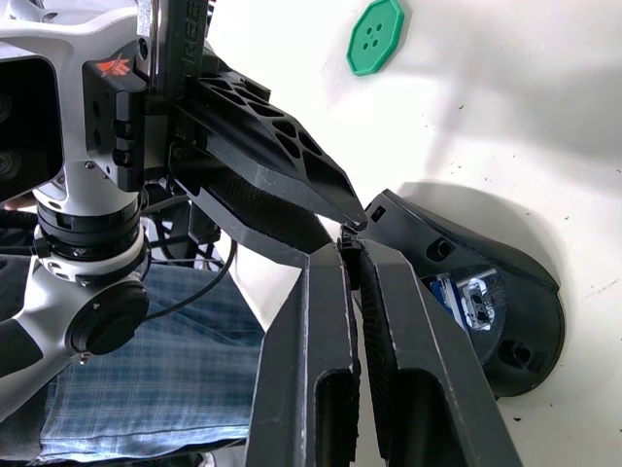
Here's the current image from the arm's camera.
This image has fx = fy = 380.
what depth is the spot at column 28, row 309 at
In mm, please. 271 mm.
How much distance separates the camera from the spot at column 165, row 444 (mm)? 669 mm.
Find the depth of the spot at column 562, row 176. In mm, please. 139 mm.
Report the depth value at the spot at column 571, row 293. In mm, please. 132 mm.
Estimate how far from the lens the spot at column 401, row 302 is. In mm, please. 67 mm.
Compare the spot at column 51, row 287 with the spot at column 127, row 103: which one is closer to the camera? The spot at column 127, row 103.
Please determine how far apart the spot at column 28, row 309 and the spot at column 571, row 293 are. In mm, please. 330 mm.
